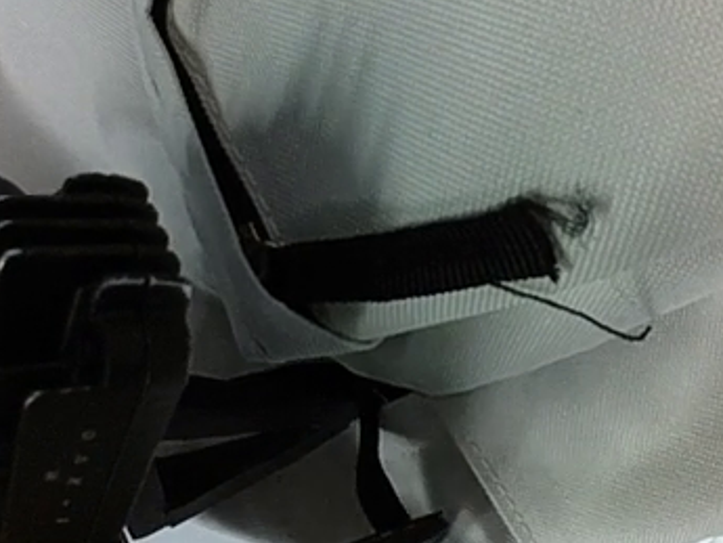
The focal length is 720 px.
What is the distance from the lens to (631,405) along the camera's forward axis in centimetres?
14.1

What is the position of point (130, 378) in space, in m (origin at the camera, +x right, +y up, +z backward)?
(-0.027, -0.012, -0.081)

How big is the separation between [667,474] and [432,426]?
6.3 centimetres

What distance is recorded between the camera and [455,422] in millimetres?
172

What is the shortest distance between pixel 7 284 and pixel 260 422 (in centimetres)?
10.8

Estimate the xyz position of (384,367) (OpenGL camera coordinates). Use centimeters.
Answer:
(0.5, -2.3, -17.1)

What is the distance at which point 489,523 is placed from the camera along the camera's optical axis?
169mm

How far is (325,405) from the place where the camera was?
190 mm

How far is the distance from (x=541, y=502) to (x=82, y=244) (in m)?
0.117

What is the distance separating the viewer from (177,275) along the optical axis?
0.090 m

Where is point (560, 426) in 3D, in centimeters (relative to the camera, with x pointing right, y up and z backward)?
(4.3, -3.4, -15.2)

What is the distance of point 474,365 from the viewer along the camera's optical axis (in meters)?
0.153

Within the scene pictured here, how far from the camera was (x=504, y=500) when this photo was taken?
16.2 cm

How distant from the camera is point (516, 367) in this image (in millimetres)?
150

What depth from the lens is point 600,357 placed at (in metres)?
0.145

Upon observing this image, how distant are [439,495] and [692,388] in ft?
0.252
